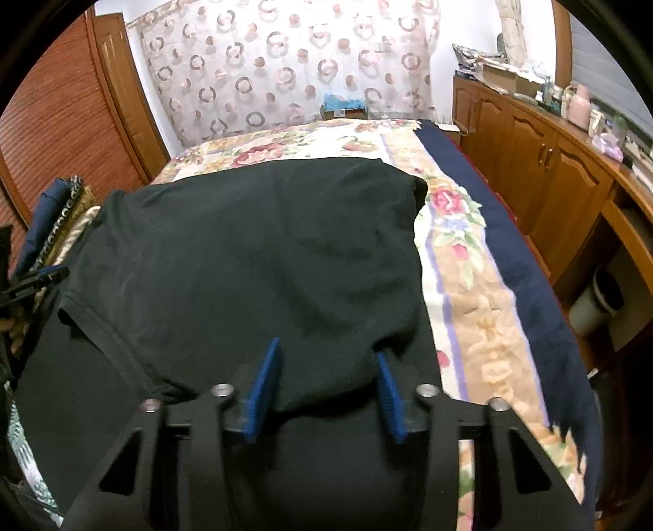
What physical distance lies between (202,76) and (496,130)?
7.172ft

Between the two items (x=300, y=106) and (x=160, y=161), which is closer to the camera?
(x=160, y=161)

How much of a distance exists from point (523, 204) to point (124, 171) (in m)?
2.075

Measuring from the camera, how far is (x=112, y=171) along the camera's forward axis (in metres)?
0.846

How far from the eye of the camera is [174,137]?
1803 millimetres

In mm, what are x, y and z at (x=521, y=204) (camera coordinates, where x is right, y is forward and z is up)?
(1075, 1050, 421)

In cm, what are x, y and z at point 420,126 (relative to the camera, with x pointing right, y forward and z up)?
(54.3, 117.3, 86.2)

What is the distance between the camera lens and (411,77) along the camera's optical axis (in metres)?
1.417

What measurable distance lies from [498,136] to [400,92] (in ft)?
2.844

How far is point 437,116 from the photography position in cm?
165.1

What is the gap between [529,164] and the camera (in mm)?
879

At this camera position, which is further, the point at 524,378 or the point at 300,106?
the point at 300,106

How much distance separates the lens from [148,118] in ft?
3.683

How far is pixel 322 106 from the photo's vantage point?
1.707 metres

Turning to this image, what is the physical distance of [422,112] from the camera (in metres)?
1.625

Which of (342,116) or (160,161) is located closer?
(160,161)

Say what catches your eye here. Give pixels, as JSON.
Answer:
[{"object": "pink jug", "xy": [580, 101]}]

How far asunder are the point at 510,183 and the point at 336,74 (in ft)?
4.732
